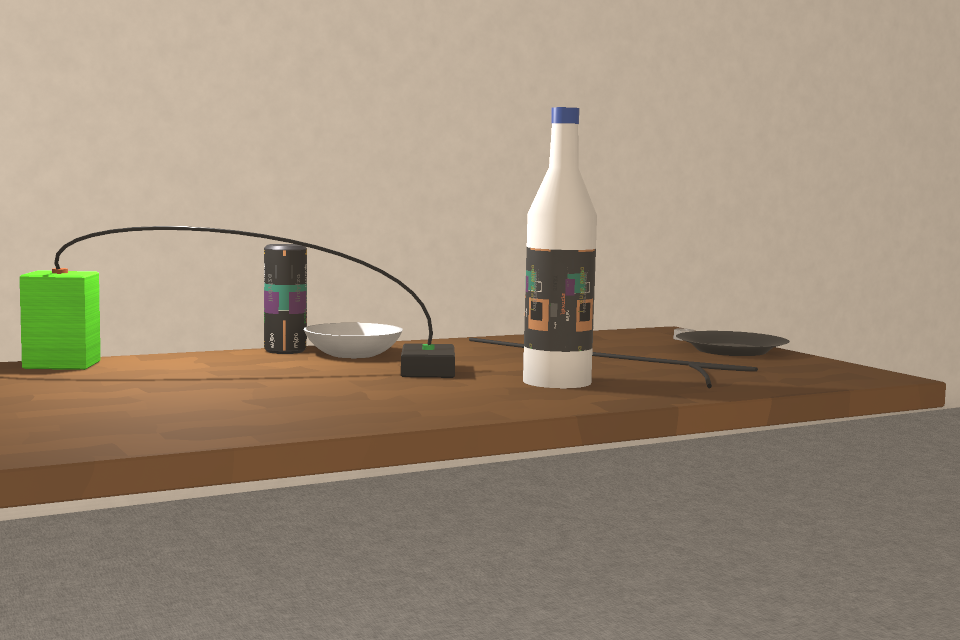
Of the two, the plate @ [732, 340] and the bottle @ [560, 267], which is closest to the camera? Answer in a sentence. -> Between the plate @ [732, 340] and the bottle @ [560, 267], the one closer to the camera is the bottle.
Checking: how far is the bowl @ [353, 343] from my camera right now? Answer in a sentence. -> The bowl @ [353, 343] has a depth from the camera of 1.42 meters.
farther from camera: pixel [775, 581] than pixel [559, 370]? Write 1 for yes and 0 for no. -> 1
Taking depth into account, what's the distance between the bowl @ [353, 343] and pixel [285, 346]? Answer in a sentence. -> The 3D distance between the bowl @ [353, 343] and pixel [285, 346] comes to 0.10 meters.
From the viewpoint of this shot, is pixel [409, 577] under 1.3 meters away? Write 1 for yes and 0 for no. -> 0
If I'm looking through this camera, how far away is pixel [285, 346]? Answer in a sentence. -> Pixel [285, 346] appears at a camera distance of 1.47 meters.
